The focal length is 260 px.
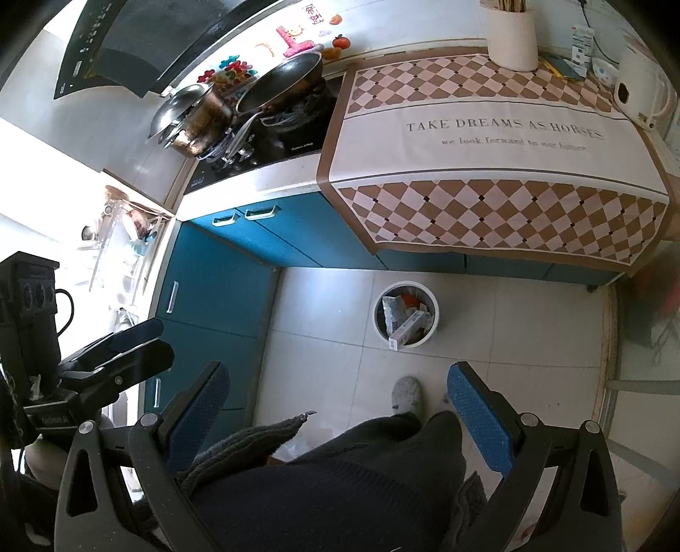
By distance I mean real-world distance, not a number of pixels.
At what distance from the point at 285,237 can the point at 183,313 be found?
1.763 feet

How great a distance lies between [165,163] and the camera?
87.7 cm

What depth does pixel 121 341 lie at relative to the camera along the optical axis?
6.66 inches

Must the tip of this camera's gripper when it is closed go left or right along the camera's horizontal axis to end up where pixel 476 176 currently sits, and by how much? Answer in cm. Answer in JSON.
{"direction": "right", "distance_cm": 26.0}

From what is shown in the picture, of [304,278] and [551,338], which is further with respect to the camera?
[304,278]

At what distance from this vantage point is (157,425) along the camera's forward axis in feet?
0.207

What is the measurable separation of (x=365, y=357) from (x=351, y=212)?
755 millimetres

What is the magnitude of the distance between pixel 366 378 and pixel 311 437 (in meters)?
0.448

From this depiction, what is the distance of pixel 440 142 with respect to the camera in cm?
44.7

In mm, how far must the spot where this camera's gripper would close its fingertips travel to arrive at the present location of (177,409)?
81

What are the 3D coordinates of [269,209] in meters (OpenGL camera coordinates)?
(-0.209, 0.238, -0.751)

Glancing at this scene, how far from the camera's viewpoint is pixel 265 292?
4.724 ft

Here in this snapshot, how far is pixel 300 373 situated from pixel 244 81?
142.6cm

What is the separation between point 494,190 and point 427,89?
33.9 cm

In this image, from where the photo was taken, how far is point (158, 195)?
2.865ft

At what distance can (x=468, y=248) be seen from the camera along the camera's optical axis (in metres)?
0.655

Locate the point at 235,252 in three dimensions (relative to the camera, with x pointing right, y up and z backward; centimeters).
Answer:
(-50.4, 17.7, -120.6)

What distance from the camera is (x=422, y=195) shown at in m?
0.511

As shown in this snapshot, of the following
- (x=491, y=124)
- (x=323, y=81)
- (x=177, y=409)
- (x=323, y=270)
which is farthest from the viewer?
(x=323, y=270)

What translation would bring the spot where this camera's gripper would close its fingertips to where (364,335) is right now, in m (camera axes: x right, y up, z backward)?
(0.124, -0.188, -1.099)

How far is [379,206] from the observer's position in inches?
23.43

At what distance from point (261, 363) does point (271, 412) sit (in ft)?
0.966

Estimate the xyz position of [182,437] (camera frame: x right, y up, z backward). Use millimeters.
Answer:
(-54, -52, -68)

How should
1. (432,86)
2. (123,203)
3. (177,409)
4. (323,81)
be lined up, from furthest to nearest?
(123,203)
(323,81)
(432,86)
(177,409)

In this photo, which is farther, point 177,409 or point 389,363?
point 389,363

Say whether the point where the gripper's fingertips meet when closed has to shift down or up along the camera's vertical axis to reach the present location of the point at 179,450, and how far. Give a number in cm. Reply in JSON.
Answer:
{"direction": "down", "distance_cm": 1.8}

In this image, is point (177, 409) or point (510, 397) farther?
point (510, 397)
